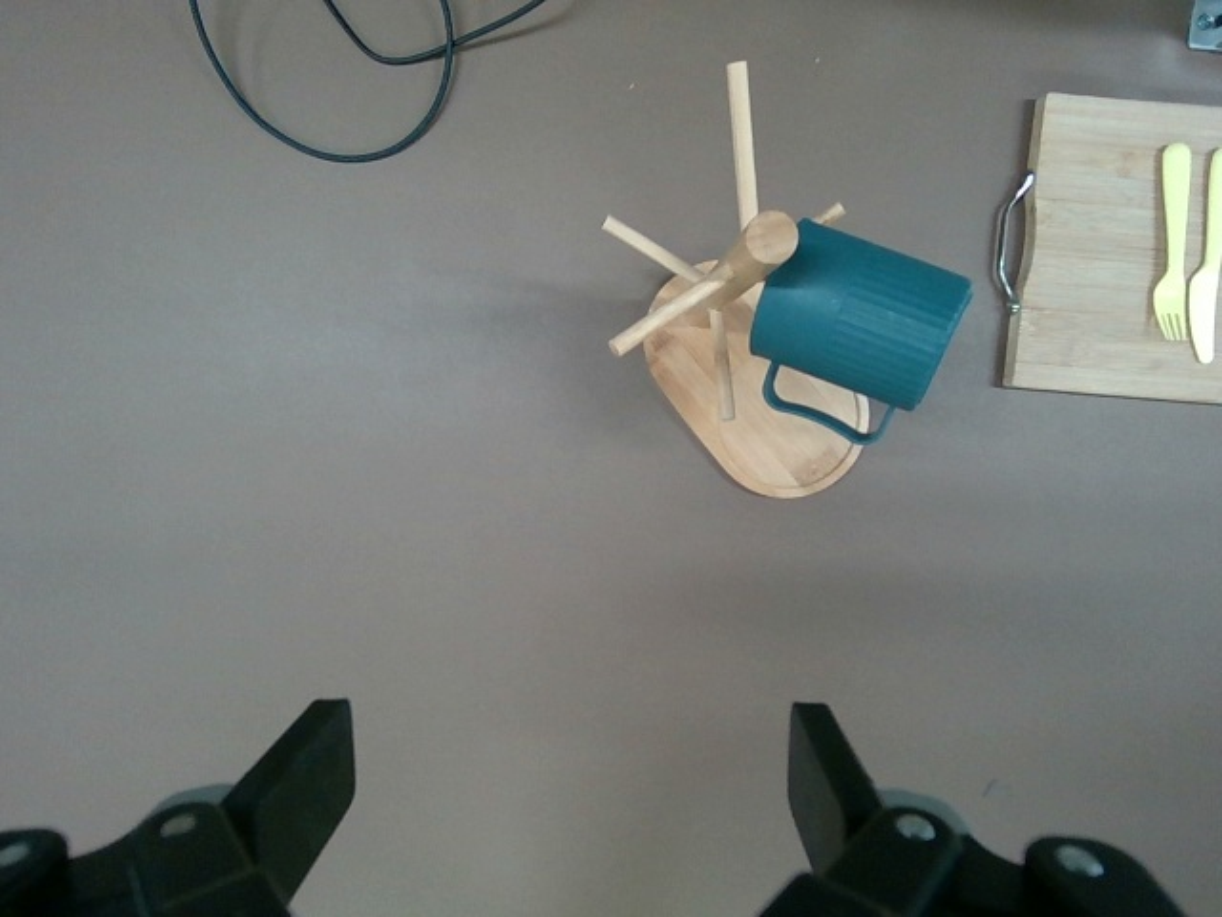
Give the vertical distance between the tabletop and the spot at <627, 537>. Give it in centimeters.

0.0

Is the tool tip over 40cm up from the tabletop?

Yes.

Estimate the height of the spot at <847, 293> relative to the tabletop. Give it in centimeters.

26.0

